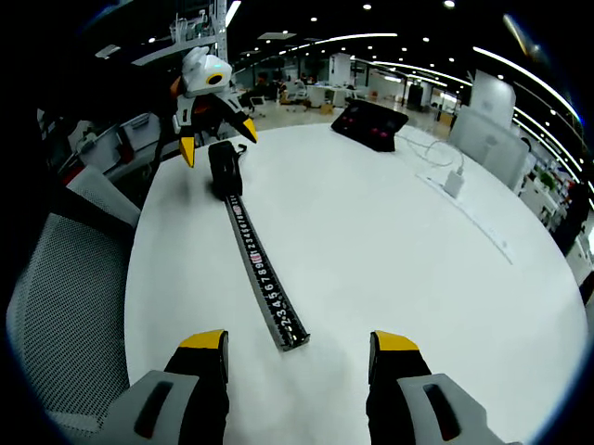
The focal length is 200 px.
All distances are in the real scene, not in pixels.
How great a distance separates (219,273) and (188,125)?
23.7 centimetres

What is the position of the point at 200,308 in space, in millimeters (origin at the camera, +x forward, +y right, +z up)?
(179, -103, -75)

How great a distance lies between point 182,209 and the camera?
11.90 inches

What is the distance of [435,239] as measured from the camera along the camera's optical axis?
0.787ft

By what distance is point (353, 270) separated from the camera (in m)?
0.210

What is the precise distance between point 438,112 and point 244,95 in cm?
498.2

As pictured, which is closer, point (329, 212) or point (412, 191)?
point (329, 212)

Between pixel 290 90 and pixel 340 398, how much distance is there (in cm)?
527.6

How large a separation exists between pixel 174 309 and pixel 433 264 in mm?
318

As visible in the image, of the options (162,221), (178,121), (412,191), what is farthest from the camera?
(412,191)

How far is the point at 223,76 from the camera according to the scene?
0.726 ft

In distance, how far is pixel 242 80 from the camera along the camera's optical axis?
3866mm

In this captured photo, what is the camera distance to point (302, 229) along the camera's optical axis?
254mm

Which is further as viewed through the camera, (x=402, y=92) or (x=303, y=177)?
(x=402, y=92)

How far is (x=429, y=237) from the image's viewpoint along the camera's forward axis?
0.243 meters

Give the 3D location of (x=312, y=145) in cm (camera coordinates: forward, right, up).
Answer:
(46.6, 3.5, 23.6)

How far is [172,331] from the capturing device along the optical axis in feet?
0.515
